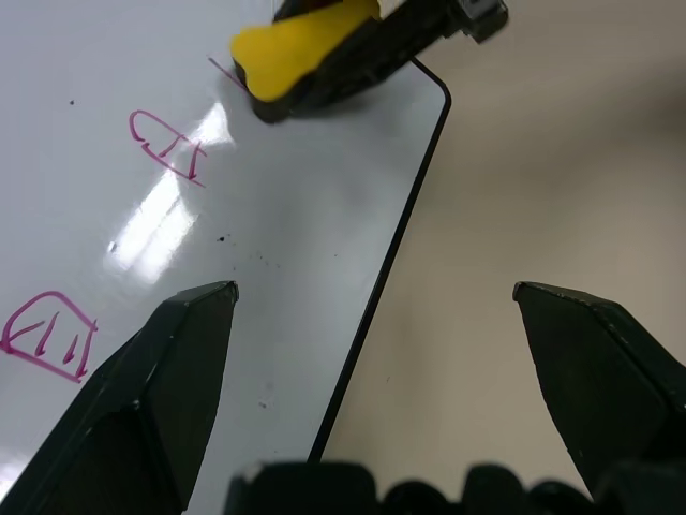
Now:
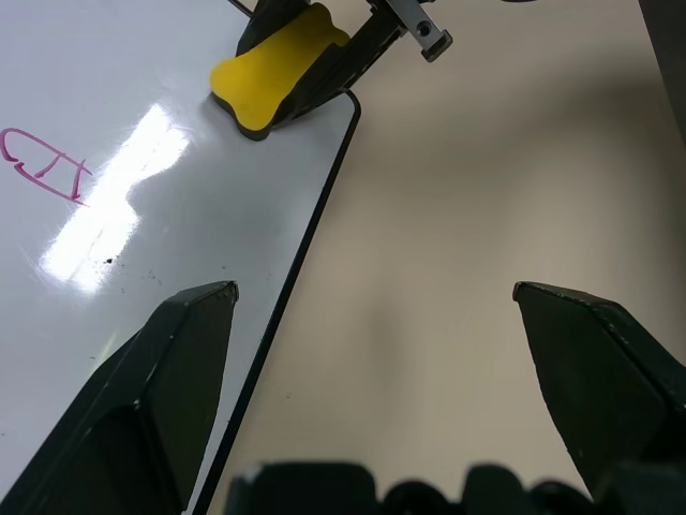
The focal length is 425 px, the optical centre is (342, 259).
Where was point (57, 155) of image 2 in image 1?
[177, 136]
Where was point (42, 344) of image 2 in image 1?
hidden
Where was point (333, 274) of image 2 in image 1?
[423, 265]
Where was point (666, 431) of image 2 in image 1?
on the gripper
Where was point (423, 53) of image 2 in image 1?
moved
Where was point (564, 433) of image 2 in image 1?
on the gripper
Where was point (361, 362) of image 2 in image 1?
[455, 355]
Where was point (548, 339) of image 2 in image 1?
on the gripper
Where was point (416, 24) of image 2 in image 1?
moved
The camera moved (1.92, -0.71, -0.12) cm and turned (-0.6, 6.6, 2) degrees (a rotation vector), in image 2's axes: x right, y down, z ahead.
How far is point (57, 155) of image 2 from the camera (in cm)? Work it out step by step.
Match in image 1: (177, 136)
Lens distortion: small
Corrected for the turn = (177, 136) rotated by (0.6, -6.6, -2) degrees = (112, 131)
Shift in x = 112 - 57 = 55 px
Pixels from centre = 112 - 342 = -230 px
Depth = (focal length * move right - pixels from centre * move ahead) / shift = (425 * 1.92 - (-230) * (-0.12)) / 55 = (816 - 27.6) / 55 = 788.4 / 55 = 14.3 cm
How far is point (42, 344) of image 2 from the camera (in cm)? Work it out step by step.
Match in image 1: hidden, so can't triangulate
Depth by eye ≈ 12.6 cm
